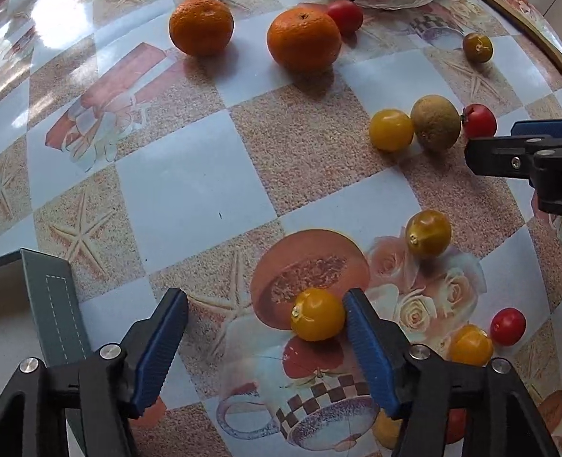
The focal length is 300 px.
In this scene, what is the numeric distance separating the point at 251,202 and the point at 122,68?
126mm

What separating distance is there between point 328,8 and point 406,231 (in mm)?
135

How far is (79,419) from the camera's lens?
8.3 centimetres

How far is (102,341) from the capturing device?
0.395ft

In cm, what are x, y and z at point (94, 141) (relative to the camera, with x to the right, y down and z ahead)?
(-10.6, -4.9, 13.9)

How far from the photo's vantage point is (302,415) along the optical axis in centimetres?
11.6

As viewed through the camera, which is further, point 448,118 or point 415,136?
point 415,136

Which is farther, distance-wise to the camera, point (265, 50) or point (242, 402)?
point (265, 50)

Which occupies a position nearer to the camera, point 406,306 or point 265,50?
point 406,306

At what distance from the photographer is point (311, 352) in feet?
0.398

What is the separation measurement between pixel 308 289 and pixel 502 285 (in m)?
0.110

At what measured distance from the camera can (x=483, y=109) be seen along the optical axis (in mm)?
125

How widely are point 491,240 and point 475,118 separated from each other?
2.57 inches

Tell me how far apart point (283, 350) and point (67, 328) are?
10.1cm

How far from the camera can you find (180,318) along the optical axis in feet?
0.351

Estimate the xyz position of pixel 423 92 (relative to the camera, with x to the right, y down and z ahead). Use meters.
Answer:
(0.085, -0.078, 0.146)

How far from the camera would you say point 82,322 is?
0.394 feet

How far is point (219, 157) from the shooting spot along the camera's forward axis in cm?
13.7

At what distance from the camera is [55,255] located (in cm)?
12.8

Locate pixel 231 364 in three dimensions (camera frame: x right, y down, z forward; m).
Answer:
(-0.021, 0.060, 0.120)

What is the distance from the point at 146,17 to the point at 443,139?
209 mm
